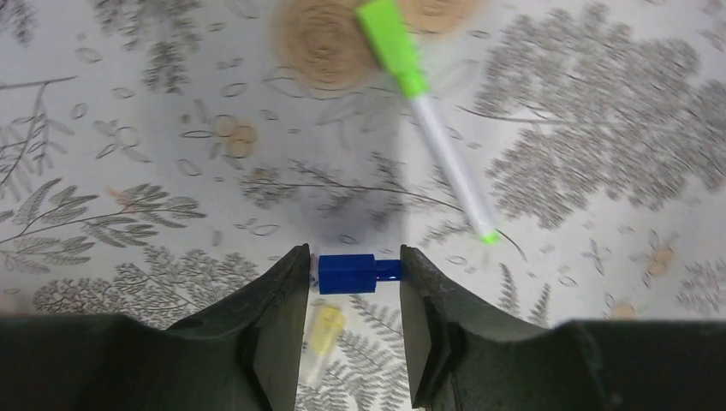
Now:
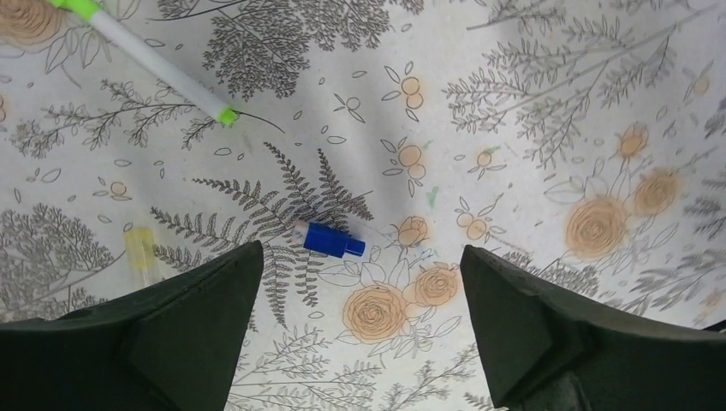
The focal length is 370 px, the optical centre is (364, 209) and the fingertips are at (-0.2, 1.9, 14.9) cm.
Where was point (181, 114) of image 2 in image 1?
[437, 212]
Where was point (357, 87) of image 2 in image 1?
[616, 241]
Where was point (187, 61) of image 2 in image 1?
[472, 161]
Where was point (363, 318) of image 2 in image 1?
out of view
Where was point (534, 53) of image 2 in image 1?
out of view
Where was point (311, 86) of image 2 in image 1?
[576, 226]
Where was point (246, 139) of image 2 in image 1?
[487, 255]
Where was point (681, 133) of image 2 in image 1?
out of view
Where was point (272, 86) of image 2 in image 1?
[541, 214]
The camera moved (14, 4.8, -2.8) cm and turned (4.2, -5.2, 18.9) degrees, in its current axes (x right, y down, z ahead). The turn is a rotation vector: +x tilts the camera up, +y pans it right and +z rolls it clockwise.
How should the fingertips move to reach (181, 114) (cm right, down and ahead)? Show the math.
In image 1: (437, 212)
Lens distortion: small
With the camera's turn undone = (437, 212) rotated by (-4.2, 5.2, -18.9) degrees = (474, 209)
Disparity in x = 474 − 181 = 293 px
Pixels from centre = 474 − 364 = 110 px
Depth = (focal length × move right − pixels from centre × move ahead) / disparity = (370 × 14 − 110 × (-2.8)) / 293 = (5180 − (-308)) / 293 = 5488 / 293 = 18.7 cm
Right of the camera = (x − centre x) × depth / focal length = (181 − 364) × 18.7 / 370 = -9.2 cm
Down from the camera = (y − centre y) × depth / focal length = (114 − 209) × 18.7 / 370 = -4.8 cm
From the fingertips = (right, down, depth) − fingertips = (-9.2, -4.8, 18.7) − (-0.2, 1.9, 14.9) = (-9.0, -6.7, 3.8) cm
Would closing now pinch that exact spot? no
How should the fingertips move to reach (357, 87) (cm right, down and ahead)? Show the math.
In image 1: (616, 241)
Lens distortion: small
With the camera's turn undone = (616, 241) rotated by (-4.2, 5.2, -18.9) degrees = (669, 176)
Disparity in x = 669 − 357 = 312 px
Pixels from centre = 669 − 364 = 305 px
Depth = (focal length × move right − pixels from centre × move ahead) / disparity = (370 × 14 − 305 × (-2.8)) / 312 = (5180 − (-854)) / 312 = 6034 / 312 = 19.3 cm
Right of the camera = (x − centre x) × depth / focal length = (357 − 364) × 19.3 / 370 = -0.4 cm
Down from the camera = (y − centre y) × depth / focal length = (87 − 209) × 19.3 / 370 = -6.4 cm
From the fingertips = (right, down, depth) − fingertips = (-0.4, -6.4, 19.3) − (-0.2, 1.9, 14.9) = (-0.2, -8.3, 4.4) cm
Would closing now pinch that exact spot? no
